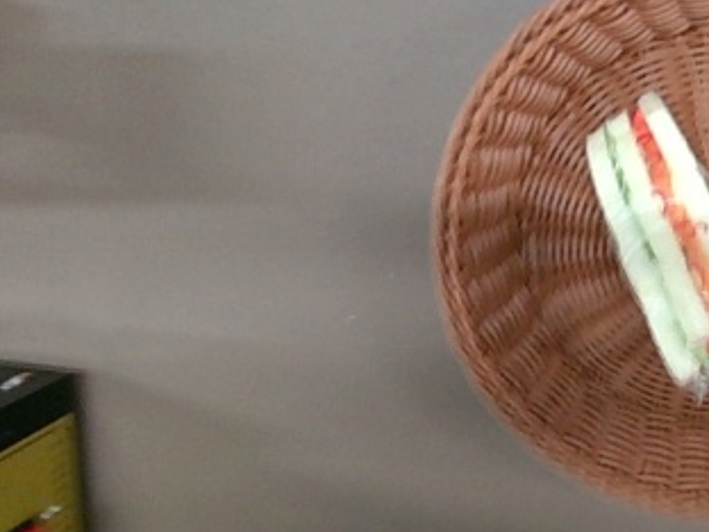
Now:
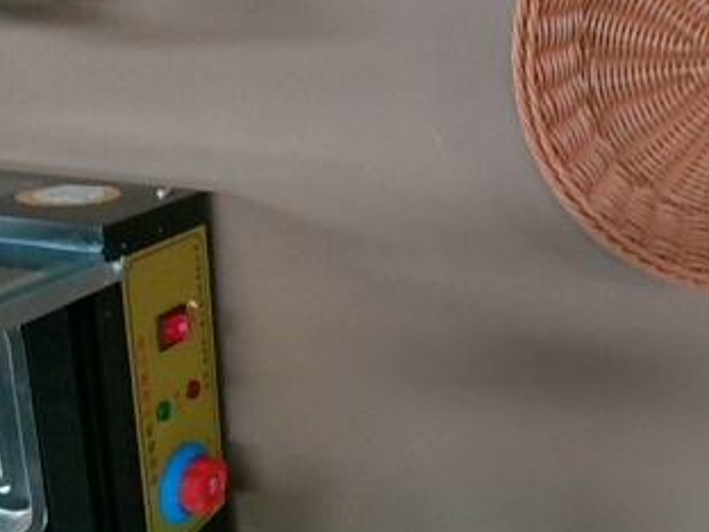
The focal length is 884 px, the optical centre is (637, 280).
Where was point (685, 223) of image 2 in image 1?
[640, 423]
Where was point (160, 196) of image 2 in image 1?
[11, 388]
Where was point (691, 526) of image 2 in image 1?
out of view
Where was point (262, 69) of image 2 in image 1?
[142, 233]
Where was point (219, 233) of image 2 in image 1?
[90, 419]
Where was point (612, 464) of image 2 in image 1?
out of view
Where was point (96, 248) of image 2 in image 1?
out of view
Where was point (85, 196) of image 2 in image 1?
out of view
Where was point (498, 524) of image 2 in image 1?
out of view
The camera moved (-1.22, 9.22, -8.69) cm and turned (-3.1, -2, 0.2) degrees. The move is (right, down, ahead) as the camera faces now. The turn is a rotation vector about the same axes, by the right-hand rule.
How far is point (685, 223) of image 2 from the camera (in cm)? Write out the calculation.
Same point in image 1: (640, 423)
Lens distortion: small
With the camera's turn undone = (640, 423) rotated by (3.1, 2, -0.2) degrees = (671, 374)
Parallax in y = 374 − 223 = 151 px
Pixels from centre = 374 − 280 = 94 px
Depth = (focal length × move down − pixels from centre × move ahead) / parallax = (884 × 9.22 − 94 × (-8.69)) / 151 = (8150.48 − (-816.86)) / 151 = 8967.34 / 151 = 59.4 cm
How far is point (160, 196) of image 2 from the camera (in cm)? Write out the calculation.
Same point in image 1: (11, 388)
Lens distortion: small
With the camera's turn undone = (11, 388) rotated by (3.1, 2, -0.2) degrees = (60, 340)
Parallax in y = 340 − 196 = 144 px
Pixels from centre = 340 − 280 = 60 px
Depth = (focal length × move down − pixels from centre × move ahead) / parallax = (884 × 9.22 − 60 × (-8.69)) / 144 = (8150.48 − (-521.4)) / 144 = 8671.88 / 144 = 60.2 cm
